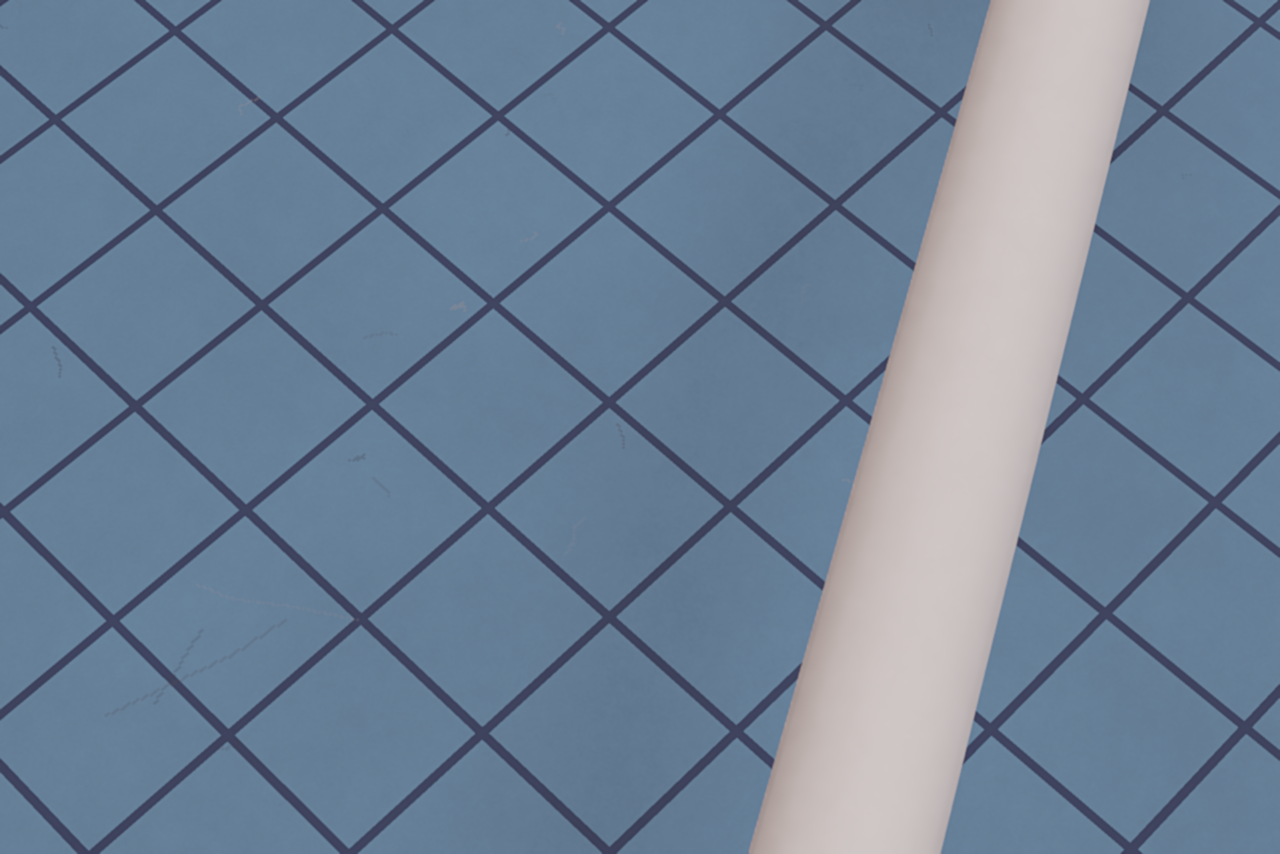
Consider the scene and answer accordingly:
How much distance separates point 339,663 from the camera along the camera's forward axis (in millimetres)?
481

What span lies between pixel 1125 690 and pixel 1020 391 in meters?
0.229

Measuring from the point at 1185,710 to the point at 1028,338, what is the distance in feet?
0.750

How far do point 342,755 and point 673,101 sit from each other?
0.162 metres

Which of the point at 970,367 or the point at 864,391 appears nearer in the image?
the point at 970,367

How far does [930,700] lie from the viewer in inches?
9.60

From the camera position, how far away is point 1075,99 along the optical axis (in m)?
0.278

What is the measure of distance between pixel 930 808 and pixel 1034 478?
265 mm

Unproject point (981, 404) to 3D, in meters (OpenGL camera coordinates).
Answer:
(0.035, 0.002, -0.259)

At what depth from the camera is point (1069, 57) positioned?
280mm

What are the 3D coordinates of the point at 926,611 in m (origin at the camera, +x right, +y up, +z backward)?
(0.028, -0.018, -0.247)

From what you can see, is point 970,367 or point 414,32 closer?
point 970,367

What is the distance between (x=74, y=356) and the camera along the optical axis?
0.515m

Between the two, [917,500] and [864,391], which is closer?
[917,500]

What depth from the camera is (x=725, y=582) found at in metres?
0.489

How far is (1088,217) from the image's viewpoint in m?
0.276

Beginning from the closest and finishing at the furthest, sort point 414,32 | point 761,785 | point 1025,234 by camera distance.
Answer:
point 1025,234, point 761,785, point 414,32

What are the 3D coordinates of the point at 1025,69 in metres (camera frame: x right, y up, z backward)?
(0.042, 0.039, -0.280)

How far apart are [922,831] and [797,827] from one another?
12 mm

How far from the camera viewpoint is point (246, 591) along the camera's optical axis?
1.603 feet

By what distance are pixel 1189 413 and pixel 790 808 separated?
28.7cm

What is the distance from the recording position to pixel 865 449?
264 millimetres

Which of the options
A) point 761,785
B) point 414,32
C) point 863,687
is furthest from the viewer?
point 414,32
